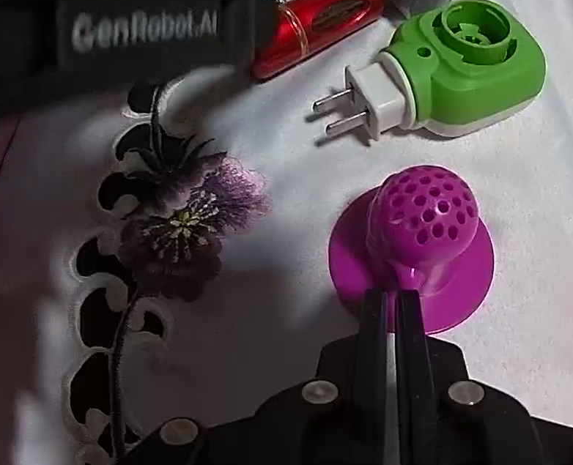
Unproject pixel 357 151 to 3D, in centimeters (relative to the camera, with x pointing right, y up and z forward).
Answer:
(2.7, 3.1, 17.0)

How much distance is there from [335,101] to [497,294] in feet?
0.30

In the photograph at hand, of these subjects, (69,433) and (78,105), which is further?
(78,105)

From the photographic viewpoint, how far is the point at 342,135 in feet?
0.57

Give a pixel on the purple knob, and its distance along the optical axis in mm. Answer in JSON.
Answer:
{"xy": [426, 214], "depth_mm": 117}

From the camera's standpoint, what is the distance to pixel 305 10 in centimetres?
17.4

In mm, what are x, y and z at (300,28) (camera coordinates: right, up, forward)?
(3, 84, 174)

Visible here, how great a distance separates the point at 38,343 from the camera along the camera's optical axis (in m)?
0.15

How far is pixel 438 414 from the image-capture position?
76mm

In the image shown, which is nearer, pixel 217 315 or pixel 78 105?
pixel 217 315

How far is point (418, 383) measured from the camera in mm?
82

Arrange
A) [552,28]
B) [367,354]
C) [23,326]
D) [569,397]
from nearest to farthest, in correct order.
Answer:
[367,354]
[569,397]
[23,326]
[552,28]

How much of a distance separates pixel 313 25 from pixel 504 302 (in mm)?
134

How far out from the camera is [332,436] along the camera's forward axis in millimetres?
75

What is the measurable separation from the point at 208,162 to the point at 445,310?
104 mm

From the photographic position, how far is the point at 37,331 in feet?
0.51

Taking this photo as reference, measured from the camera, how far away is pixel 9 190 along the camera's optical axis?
18.1 centimetres

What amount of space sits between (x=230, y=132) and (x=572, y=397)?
16.4cm
